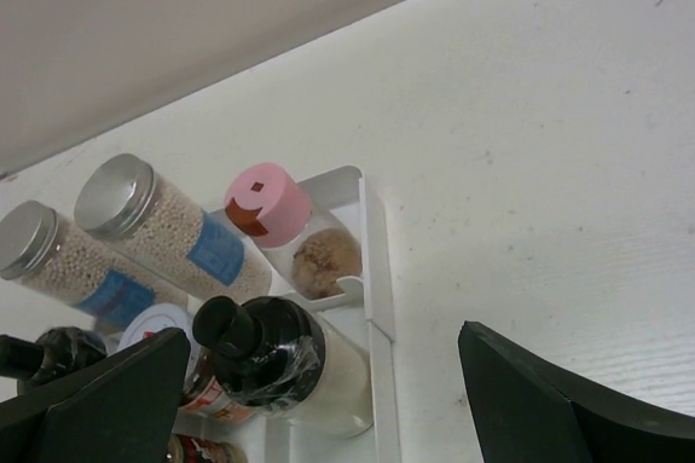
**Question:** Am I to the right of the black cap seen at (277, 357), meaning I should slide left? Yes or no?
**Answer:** Yes.

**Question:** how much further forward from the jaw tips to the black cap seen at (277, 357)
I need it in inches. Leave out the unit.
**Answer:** 1.4

